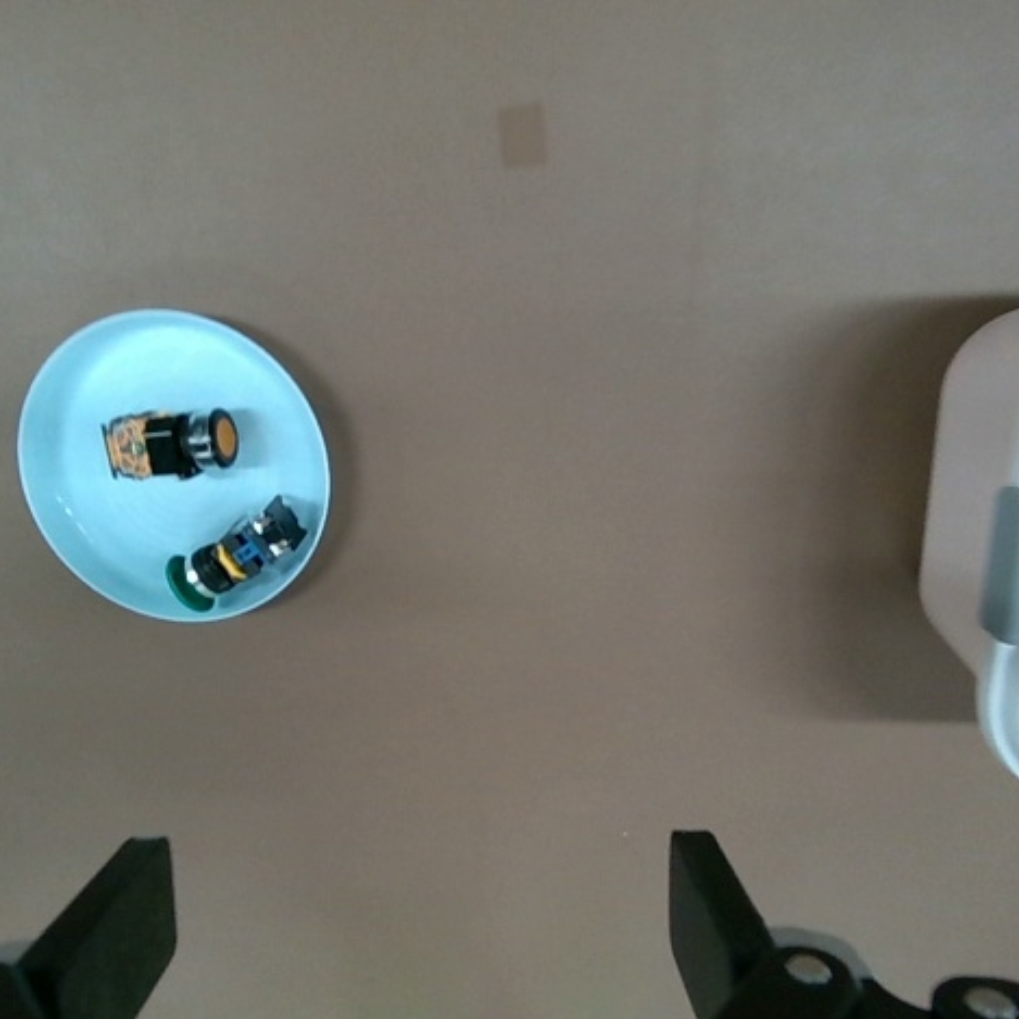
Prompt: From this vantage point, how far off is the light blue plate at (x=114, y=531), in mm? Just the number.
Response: 517

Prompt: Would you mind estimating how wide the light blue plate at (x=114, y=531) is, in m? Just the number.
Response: 0.186

